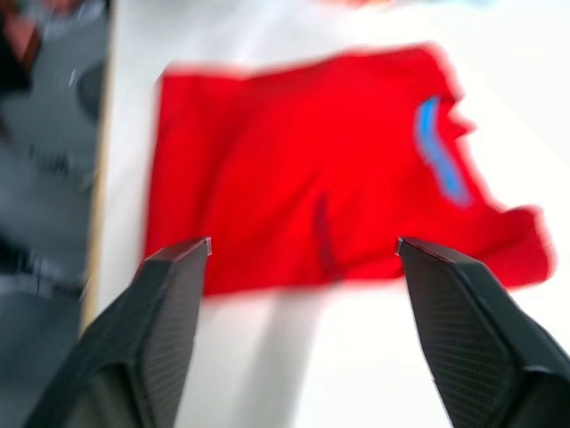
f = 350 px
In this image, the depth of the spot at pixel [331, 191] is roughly 184 millimeters.
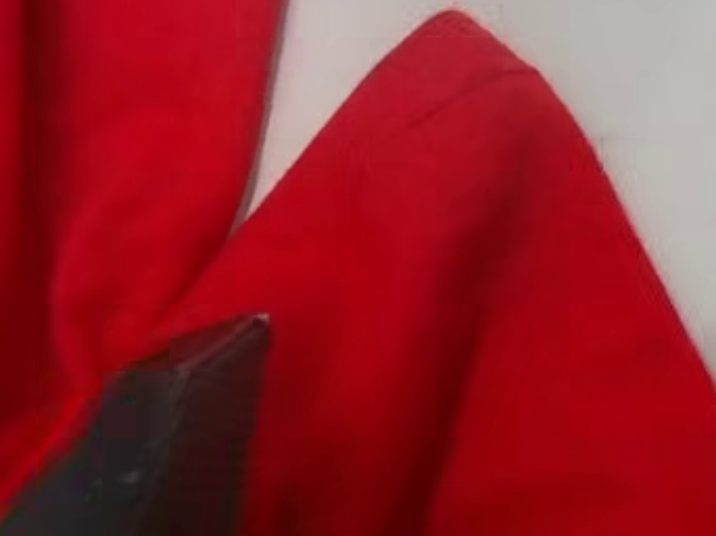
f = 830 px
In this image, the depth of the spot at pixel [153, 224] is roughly 130 millimeters.
